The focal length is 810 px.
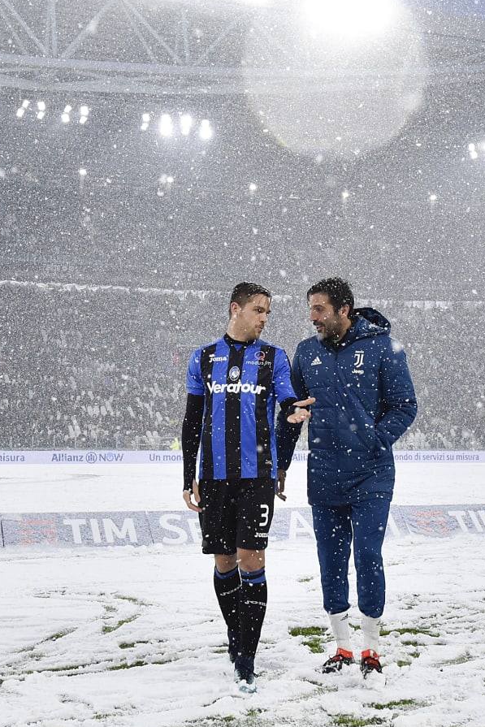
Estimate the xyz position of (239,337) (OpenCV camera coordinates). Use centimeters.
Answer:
(-2, -13, 414)

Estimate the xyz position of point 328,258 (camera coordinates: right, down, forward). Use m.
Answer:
(3.80, -4.63, 35.67)

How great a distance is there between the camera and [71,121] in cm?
2949

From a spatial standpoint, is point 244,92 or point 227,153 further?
point 227,153

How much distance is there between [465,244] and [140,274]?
1524 centimetres

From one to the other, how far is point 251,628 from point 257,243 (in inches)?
1266

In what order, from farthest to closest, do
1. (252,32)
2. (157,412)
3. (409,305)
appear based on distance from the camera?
(409,305) > (157,412) > (252,32)

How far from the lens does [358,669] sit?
158 inches

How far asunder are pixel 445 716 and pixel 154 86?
997 inches

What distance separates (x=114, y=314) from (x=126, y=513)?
82.7ft

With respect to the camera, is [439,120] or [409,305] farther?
[409,305]

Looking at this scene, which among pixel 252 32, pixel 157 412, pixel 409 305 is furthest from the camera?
pixel 409 305

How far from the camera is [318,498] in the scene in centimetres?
421

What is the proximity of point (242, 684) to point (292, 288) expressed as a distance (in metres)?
32.1

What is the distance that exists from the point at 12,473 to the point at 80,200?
17.4m

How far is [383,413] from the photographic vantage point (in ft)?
14.0

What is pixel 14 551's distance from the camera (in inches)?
309

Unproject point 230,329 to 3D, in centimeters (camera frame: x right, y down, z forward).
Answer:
(-6, -18, 420)

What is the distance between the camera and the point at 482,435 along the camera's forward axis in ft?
96.4

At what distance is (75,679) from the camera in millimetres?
3805

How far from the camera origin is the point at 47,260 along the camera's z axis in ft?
106

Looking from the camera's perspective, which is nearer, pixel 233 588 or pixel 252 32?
pixel 233 588

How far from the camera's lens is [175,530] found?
27.7 ft
